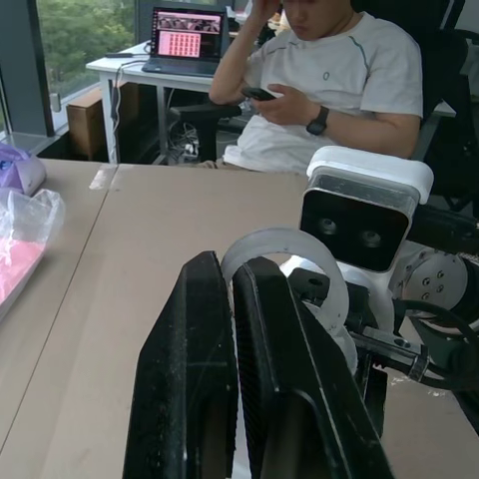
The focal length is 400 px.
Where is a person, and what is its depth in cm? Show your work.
Pixel: (327, 81)
Edge pixels: (211, 87), (421, 87)
Size in the image = 421 - 211 = 210 px
Real size ~ 56.4 cm
Depth = focal length * real size / size in the image = 400 * 56.4 / 210 = 107.4 cm
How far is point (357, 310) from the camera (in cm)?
16.7
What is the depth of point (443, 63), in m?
0.967
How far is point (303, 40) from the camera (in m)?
1.016
